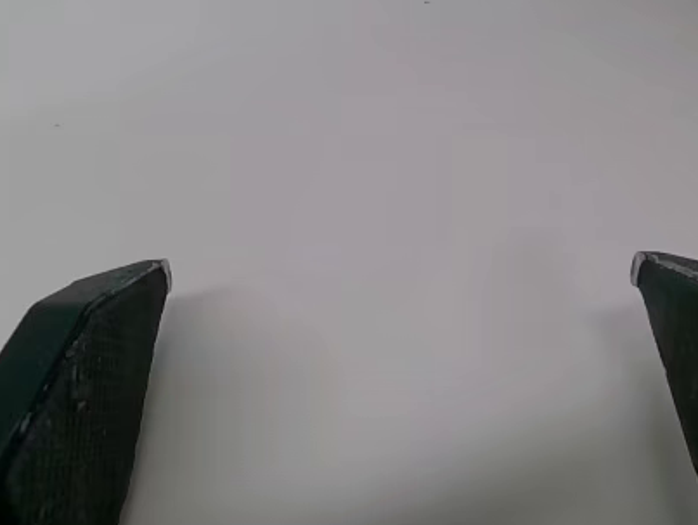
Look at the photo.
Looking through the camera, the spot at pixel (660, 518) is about 0.09m away.
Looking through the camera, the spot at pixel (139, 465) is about 0.09m away.
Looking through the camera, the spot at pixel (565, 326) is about 0.11m away.
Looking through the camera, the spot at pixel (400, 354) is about 0.11m away.
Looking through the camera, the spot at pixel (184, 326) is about 0.11m away.
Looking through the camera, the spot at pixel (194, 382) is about 0.10m away.
